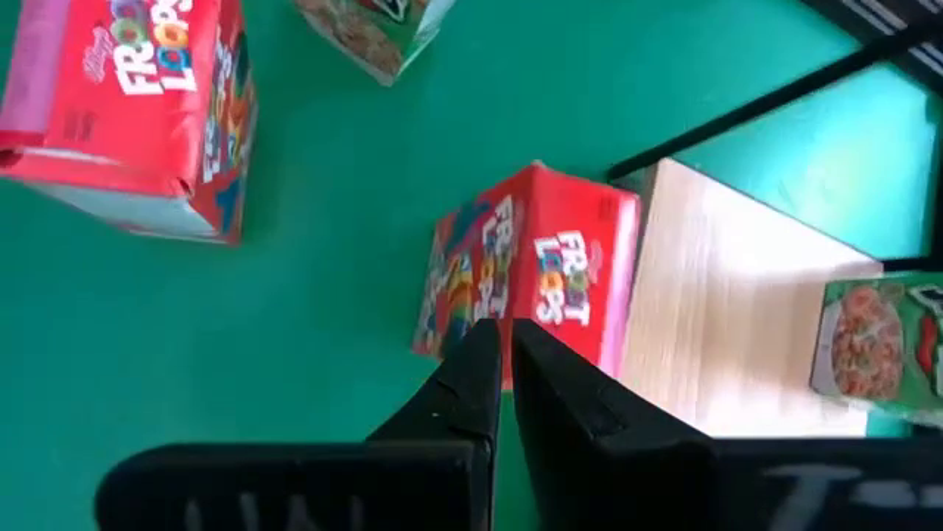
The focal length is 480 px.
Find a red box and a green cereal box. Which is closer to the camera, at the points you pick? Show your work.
Red box: at (532, 258), depth ≈ 14.7 cm
Green cereal box: at (878, 348), depth ≈ 26.1 cm
Compare the depths: 14.7 < 26.1
Closer: red box
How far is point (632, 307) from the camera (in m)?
0.252
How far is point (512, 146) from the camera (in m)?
0.287
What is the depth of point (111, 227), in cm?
21.4
